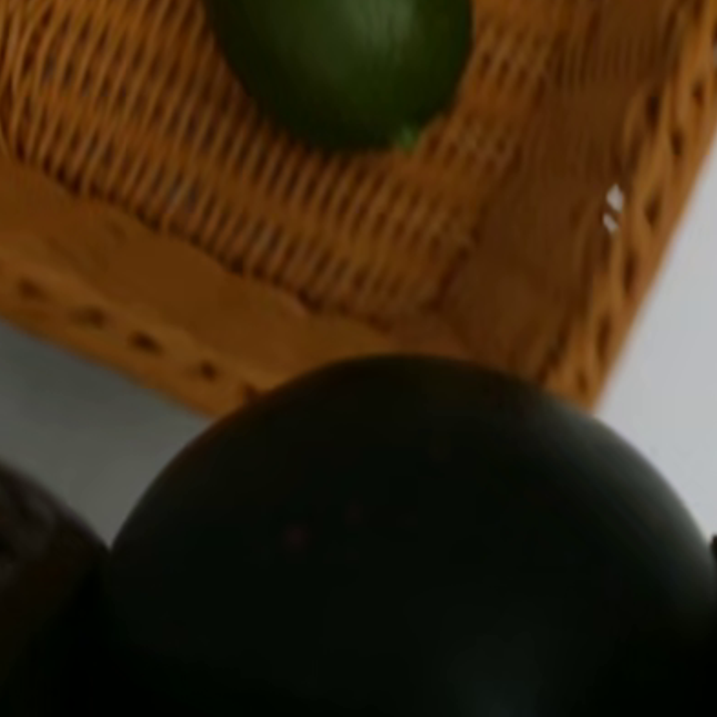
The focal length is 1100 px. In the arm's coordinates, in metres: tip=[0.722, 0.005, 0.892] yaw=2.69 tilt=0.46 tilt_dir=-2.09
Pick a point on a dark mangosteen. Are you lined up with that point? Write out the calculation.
Dark mangosteen: pixel (405, 540)
Going straight down, the gripper lands at: (399, 577)
Offset right in the picture ≈ -0.002 m
Offset up in the picture ≈ 0.010 m
Picture right, in the arm's axes = (cos(yaw), sin(yaw)) = (cos(2.69), sin(2.69)) = (-0.900, 0.436)
Picture up, in the arm's axes = (-sin(yaw), cos(yaw)) = (-0.436, -0.900)
Move = offset right × picture right + offset up × picture up = -0.002 × (-0.900, 0.436) + 0.010 × (-0.436, -0.900) = (-0.003, -0.010) m
New position = tip + move = (0.722, 0.005) + (-0.003, -0.010) = (0.719, -0.005) m
Length of the move = √((-0.003)² + (-0.010)²) = 0.010 m
Lined up (within 0.02 m)? 0.010 < 0.02, so yes
